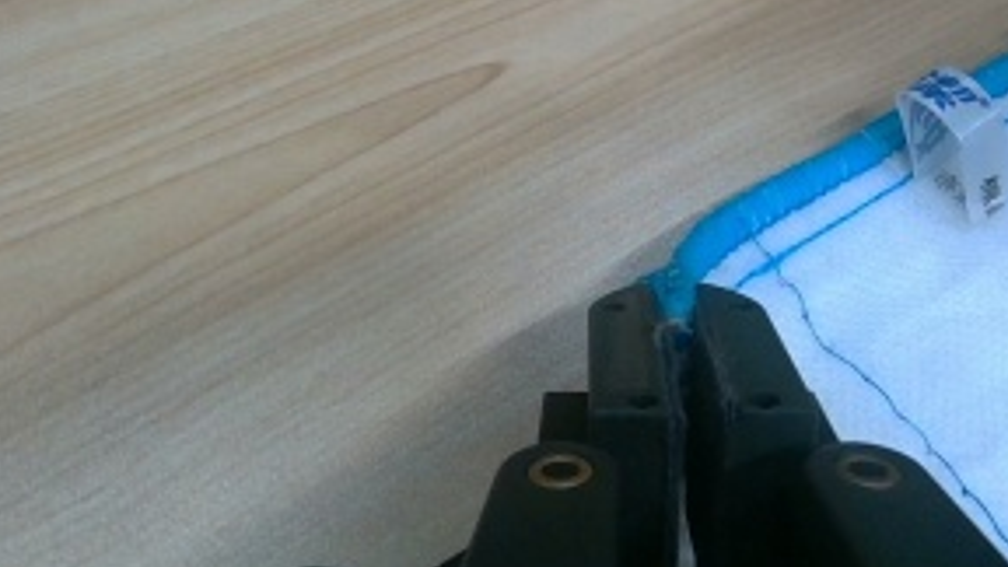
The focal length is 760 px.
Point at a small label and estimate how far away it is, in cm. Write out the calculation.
Position in the image: (946, 106)
Endpoints: (933, 71), (982, 217)
Apparent size = √((982 - 933)² + (217 - 71)²) = 154 px
Real size ≈ 2.2 cm
Depth = focal length × real size / apparent size = 760 × 2.2 / 154 = 10.9 cm
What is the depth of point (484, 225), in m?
0.122
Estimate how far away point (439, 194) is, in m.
0.123
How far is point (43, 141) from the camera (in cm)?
11.8
